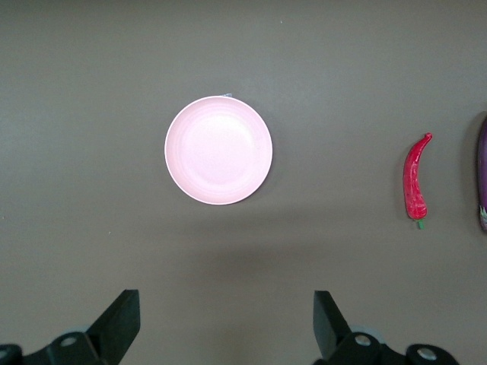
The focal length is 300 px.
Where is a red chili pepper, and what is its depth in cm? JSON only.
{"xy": [416, 208], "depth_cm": 53.9}
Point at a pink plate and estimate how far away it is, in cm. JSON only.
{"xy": [218, 144], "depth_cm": 55.6}
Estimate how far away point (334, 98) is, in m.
0.54
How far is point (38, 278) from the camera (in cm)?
61.4
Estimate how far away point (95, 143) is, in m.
0.57
